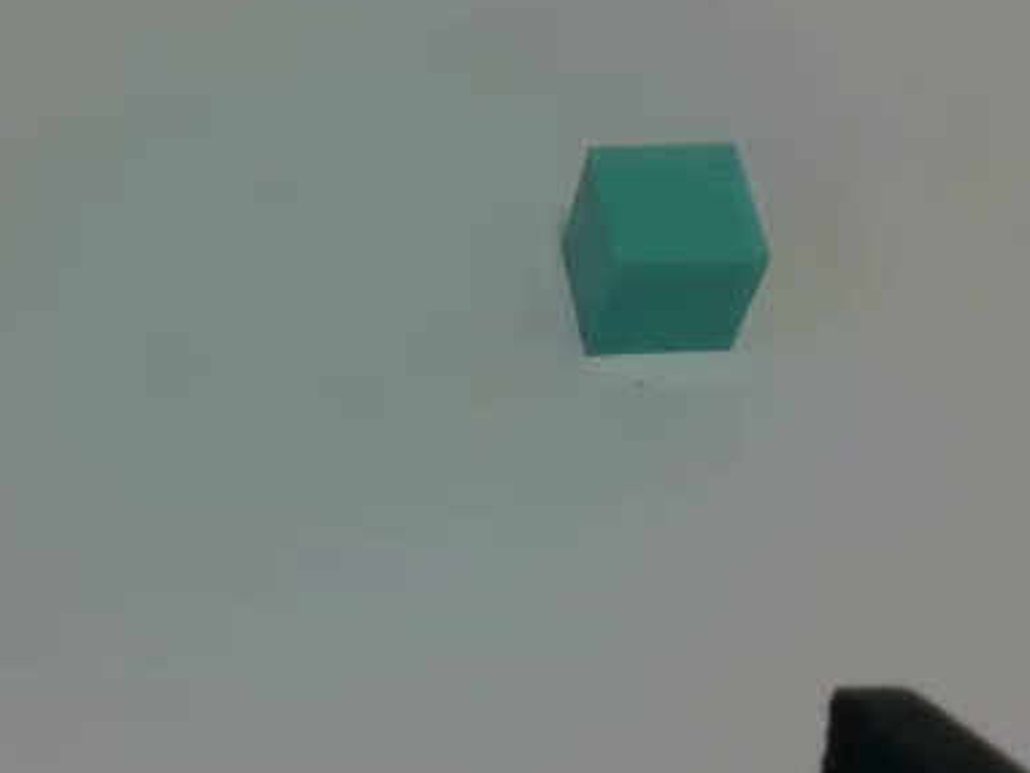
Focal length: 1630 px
Question: gripper aperture needed for the teal block (cm)? Reply in plain English.
Answer: It measures about 5.6cm.

